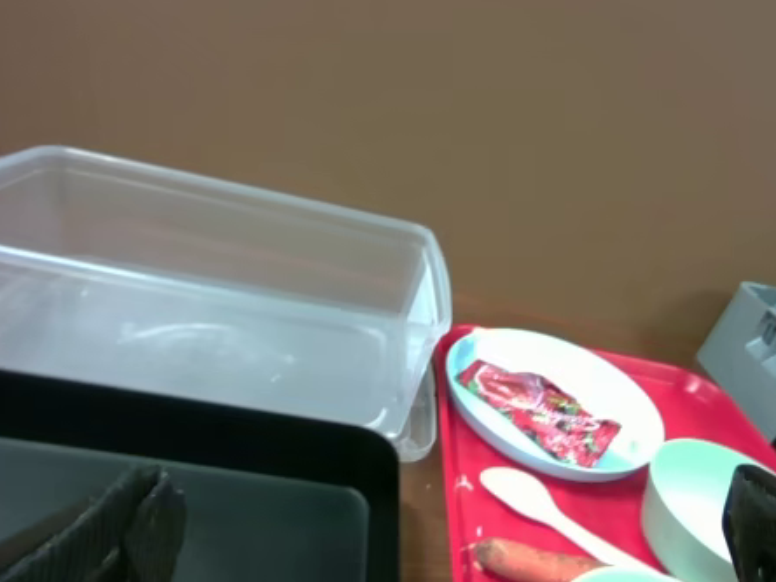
Q: The black tray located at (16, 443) and the plate located at (516, 350), which one is more close to the robot fingers?
A: Looking at the black tray and the plate located at (516, 350), the one closer to the robot's fingers is the black tray.
Q: Would a 0.1m advance of the TCP along its approach vector fall short of the red wrapper? (Y/N)
A: Y
Q: Looking at the image, how far left or right of the fingertips is the red wrapper?
A: Relative to the jaws, the side-to-side position of the red wrapper is 0.073m right.
